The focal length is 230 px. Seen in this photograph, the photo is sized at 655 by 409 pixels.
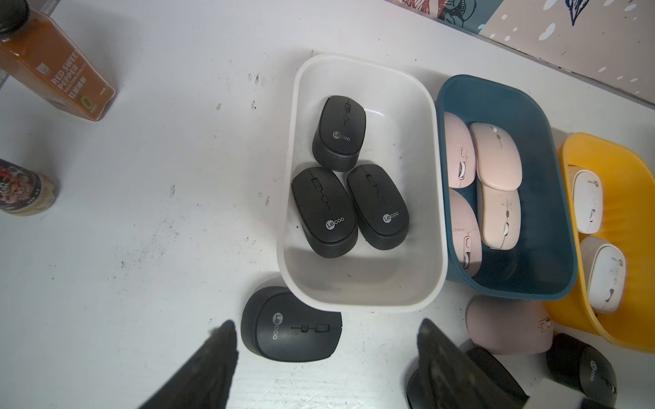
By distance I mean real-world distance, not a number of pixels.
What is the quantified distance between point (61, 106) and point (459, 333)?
1.581 ft

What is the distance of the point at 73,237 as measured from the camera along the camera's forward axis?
0.712ft

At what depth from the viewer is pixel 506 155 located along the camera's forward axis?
0.30 metres

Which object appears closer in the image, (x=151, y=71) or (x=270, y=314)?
(x=270, y=314)

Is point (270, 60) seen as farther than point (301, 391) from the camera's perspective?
Yes

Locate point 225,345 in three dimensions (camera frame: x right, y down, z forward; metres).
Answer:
(-0.037, 0.050, 0.084)

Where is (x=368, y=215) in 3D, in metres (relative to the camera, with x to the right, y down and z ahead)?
(0.047, 0.016, 0.254)

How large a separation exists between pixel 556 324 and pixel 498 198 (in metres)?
0.18

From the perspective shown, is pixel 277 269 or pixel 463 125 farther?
pixel 463 125

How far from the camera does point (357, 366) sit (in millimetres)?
242

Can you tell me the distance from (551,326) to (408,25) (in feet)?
1.47

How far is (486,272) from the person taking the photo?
11.65 inches

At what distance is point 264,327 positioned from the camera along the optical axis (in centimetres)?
20.5

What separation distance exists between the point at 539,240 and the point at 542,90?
296mm

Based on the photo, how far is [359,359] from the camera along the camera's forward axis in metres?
0.24

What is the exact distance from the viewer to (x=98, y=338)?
8.00 inches

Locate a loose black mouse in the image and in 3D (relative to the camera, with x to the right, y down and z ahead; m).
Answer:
[290, 328], at (-0.032, 0.109, 0.210)

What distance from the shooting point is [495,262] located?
0.992ft
